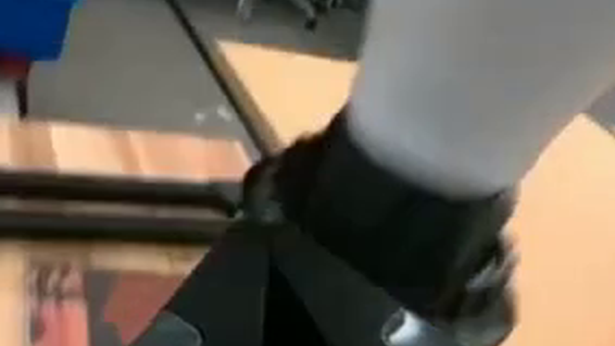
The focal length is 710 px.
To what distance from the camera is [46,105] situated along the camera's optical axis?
214.2 centimetres

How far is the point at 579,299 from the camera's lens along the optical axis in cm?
78.7

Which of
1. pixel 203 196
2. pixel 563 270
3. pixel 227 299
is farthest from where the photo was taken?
pixel 563 270

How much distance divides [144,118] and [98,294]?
1.843 metres

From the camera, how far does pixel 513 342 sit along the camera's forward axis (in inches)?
26.66

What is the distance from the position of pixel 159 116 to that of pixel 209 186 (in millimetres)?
1738

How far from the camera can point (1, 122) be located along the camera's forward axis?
0.660 metres

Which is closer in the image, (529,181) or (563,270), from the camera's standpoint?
(563,270)

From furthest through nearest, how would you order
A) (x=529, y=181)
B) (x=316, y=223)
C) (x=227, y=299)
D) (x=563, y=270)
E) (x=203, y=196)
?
(x=529, y=181) > (x=563, y=270) > (x=203, y=196) > (x=316, y=223) > (x=227, y=299)

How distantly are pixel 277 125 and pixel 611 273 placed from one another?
417 mm

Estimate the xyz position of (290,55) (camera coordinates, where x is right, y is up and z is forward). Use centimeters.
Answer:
(-2.9, 17.8, 106.1)

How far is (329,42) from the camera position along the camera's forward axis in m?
3.521

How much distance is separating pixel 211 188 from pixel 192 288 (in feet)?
1.993

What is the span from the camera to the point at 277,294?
0.288 feet

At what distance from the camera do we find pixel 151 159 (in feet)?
2.322

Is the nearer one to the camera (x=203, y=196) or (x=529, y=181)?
(x=203, y=196)

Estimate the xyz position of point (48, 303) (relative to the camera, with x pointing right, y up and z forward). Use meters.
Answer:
(-0.191, -0.097, 0.503)

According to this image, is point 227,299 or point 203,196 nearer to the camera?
point 227,299

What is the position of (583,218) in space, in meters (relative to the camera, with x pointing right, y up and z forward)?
(0.347, -0.056, 0.967)

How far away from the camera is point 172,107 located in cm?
243.7

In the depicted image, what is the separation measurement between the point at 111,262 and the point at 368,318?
20.50 inches

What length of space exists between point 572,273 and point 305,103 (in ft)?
1.210

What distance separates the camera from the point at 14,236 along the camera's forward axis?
0.543 metres
